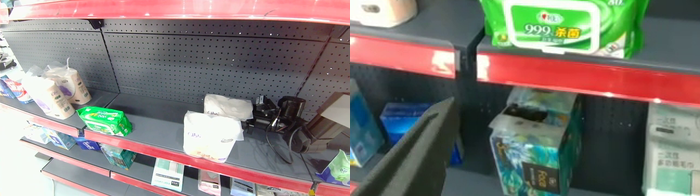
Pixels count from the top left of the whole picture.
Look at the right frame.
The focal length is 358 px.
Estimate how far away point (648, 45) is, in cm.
47.6
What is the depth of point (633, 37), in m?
0.438
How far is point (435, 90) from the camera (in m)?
0.876
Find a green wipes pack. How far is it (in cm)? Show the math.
Location: (556, 10)
Opposite edges: (482, 7), (645, 11)
Apparent size = √((645 − 482)² + (11 − 7)²) = 163 px
Real size ≈ 19.4 cm
Distance = focal length × real size / apparent size = 358 × 19.4 / 163 = 42.6 cm
